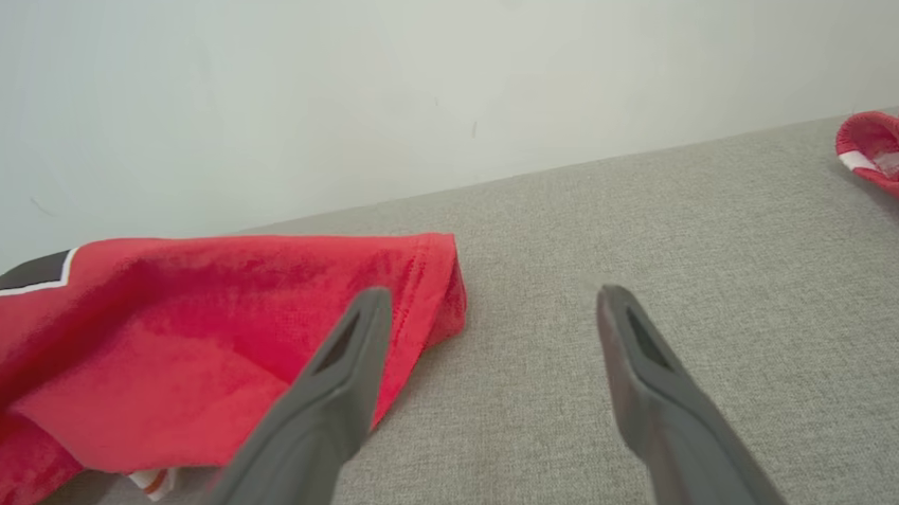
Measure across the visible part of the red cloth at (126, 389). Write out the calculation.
Actual size: about 8.5 cm
Endpoints: (73, 251), (157, 467)
Apparent size = sqrt((157 - 73)^2 + (467 - 251)^2) = 232 px
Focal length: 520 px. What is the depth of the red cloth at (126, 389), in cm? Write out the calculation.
Distance = focal length * actual size / apparent size = 520 * 8.5 / 232 = 19.1 cm
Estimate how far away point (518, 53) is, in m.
0.513
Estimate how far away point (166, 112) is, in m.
0.556
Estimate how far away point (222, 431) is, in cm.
18.0
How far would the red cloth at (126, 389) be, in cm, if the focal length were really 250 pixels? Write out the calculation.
Distance = focal length * actual size / apparent size = 250 * 8.5 / 232 = 9.2 cm
